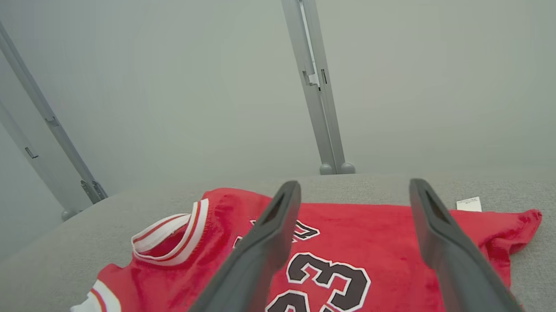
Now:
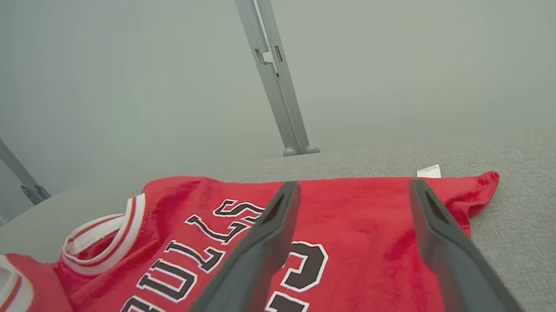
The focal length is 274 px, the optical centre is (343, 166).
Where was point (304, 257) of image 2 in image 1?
[348, 279]
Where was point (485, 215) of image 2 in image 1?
[526, 254]
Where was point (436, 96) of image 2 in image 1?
[475, 122]
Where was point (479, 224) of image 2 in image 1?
[519, 263]
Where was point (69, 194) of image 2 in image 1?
[128, 195]
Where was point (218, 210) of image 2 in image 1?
hidden
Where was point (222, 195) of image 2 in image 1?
hidden
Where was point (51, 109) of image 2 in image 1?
[114, 115]
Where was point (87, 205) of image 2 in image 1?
[146, 207]
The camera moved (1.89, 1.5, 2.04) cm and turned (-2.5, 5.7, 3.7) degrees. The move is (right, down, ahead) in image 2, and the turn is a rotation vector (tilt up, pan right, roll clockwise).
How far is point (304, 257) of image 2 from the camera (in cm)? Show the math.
Same point in image 1: (348, 279)
Lens distortion: small
Corrected for the turn = (348, 279) rotated by (2.5, -5.7, -3.7) degrees = (328, 266)
Parallax in x = 328 - 304 = 24 px
Pixels from centre = 328 - 343 = -15 px
Depth = (focal length × move right - pixels from centre × move ahead) / parallax = (274 × 1.89 - (-15) × 2.04) / 24 = (517.86 - (-30.6)) / 24 = 548.46 / 24 = 22.9 cm
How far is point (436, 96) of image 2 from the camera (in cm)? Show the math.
Same point in image 1: (475, 122)
Lens distortion: small
Corrected for the turn = (475, 122) rotated by (2.5, -5.7, -3.7) degrees = (440, 104)
Parallax in y = 104 - 96 = 8 px, too small to triangulate
Depth by eye ≈ 65.6 cm
